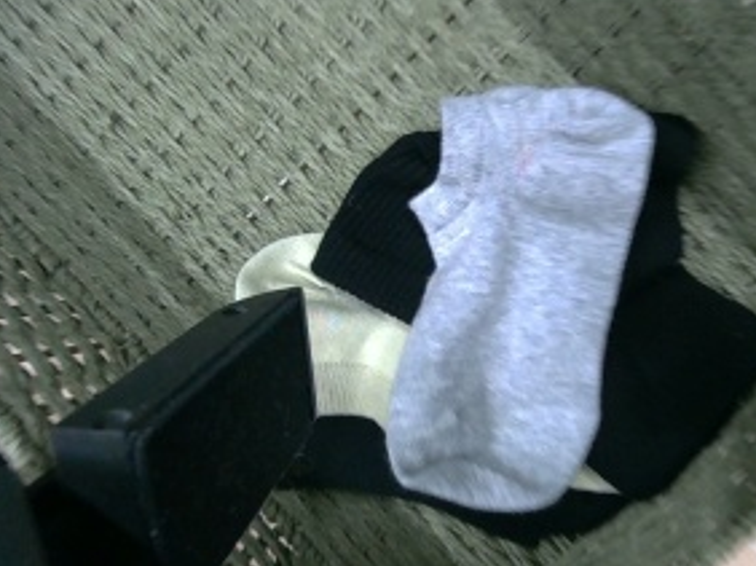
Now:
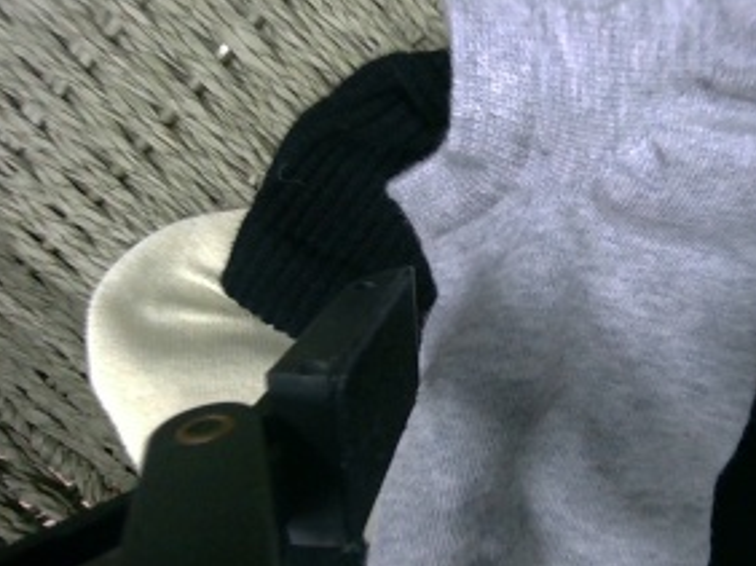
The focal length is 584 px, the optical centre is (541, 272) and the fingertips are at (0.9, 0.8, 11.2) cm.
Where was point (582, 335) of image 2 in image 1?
[516, 278]
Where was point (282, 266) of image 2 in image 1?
[347, 254]
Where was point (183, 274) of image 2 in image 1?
[287, 267]
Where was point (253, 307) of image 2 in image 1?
[329, 278]
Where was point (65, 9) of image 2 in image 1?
[234, 126]
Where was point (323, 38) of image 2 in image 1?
[376, 135]
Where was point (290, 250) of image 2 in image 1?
[353, 245]
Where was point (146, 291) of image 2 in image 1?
[267, 274]
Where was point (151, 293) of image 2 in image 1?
[269, 276]
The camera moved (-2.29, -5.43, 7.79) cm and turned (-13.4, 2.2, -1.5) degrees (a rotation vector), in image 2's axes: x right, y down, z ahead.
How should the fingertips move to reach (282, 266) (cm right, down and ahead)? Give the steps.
Match in image 1: (347, 254)
Lens distortion: small
Corrected for the turn = (347, 254) rotated by (13.4, -2.2, 1.5) degrees = (316, 107)
Shift in y = 107 − 266 = -159 px
Pixels from centre = 107 − 272 = -165 px
Depth = (focal length × move down − pixels from centre × move ahead) / shift = (584 × (-5.43) − (-165) × 7.79) / (-159) = (-3171.12 − (-1285.35)) / (-159) = -1885.77 / (-159) = 11.9 cm
Right of the camera = (x − centre x) × depth / focal length = (282 − 541) × 11.9 / 584 = -5.3 cm
Down from the camera = (y − centre y) × depth / focal length = (266 − 272) × 11.9 / 584 = -0.1 cm
Offset = (right, down, depth) − fingertips = (-5.3, -0.1, 11.9) − (0.9, 0.8, 11.2) = (-6.2, -0.9, 0.7) cm
Between the fingers? no
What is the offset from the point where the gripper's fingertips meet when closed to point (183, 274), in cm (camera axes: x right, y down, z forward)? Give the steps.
Match in image 1: (287, 267)
Lens distortion: small
Corrected for the turn = (287, 267) rotated by (13.4, -2.2, 1.5) degrees = (253, 119)
Shift in y = 119 − 274 = -155 px
Pixels from centre = 119 − 272 = -153 px
Depth = (focal length × move down − pixels from centre × move ahead) / shift = (584 × (-5.43) − (-153) × 7.79) / (-155) = (-3171.12 − (-1191.87)) / (-155) = -1979.25 / (-155) = 12.8 cm
Right of the camera = (x − centre x) × depth / focal length = (183 − 541) × 12.8 / 584 = -7.8 cm
Down from the camera = (y − centre y) × depth / focal length = (274 − 272) × 12.8 / 584 = 0.0 cm
Offset = (right, down, depth) − fingertips = (-7.8, 0.0, 12.8) − (0.9, 0.8, 11.2) = (-8.7, -0.8, 1.6) cm
Between the fingers? no
